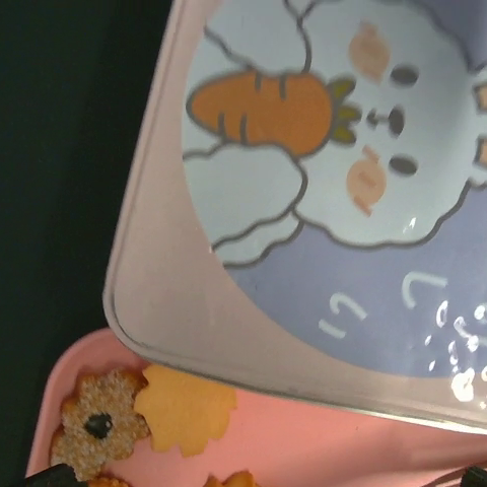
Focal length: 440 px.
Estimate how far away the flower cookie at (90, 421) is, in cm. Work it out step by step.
Actual span ≈ 3.7 cm
Opposite edges: (61, 413), (144, 438)
Apparent span = √((144 − 61)² + (438 − 413)²) = 87 px
Distance from the camera = focal length × actual span / apparent span = 440 × 3.7 / 87 = 18.7 cm
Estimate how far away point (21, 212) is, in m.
0.20
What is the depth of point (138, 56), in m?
0.20
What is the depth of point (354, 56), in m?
0.15
